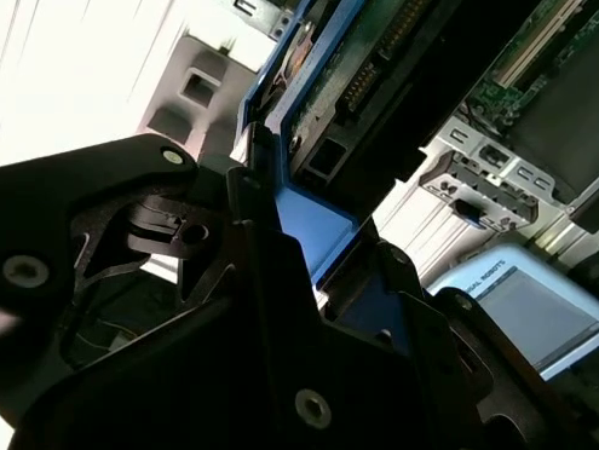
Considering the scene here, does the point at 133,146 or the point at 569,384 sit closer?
the point at 133,146

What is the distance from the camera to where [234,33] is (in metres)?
0.414

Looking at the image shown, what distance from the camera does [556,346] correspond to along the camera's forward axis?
618 millimetres

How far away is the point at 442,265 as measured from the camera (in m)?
0.569

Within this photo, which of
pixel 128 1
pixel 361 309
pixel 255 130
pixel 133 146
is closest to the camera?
pixel 133 146

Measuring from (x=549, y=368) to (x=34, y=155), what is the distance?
0.665 metres

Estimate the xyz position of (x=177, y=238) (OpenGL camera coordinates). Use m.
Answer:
(-0.028, -0.003, -0.108)

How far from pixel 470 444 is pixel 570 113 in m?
0.383

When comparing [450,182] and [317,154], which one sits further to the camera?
[450,182]

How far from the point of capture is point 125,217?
102 mm

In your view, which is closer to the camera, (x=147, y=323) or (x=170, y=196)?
(x=170, y=196)

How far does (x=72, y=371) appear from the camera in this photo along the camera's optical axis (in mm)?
67

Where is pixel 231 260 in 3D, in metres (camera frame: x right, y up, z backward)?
(-0.014, -0.007, -0.095)

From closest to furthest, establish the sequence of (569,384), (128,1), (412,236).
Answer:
(128,1) → (412,236) → (569,384)

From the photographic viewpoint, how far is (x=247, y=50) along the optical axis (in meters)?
0.423

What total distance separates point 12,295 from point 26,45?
442 millimetres

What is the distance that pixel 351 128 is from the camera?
13.1 cm

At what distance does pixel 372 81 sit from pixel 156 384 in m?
0.094

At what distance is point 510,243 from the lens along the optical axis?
1.714ft

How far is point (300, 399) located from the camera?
0.068 m

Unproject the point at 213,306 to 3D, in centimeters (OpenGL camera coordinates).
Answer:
(-1.5, -1.4, -8.5)

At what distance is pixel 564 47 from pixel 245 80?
279mm

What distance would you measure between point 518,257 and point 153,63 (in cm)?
42.1
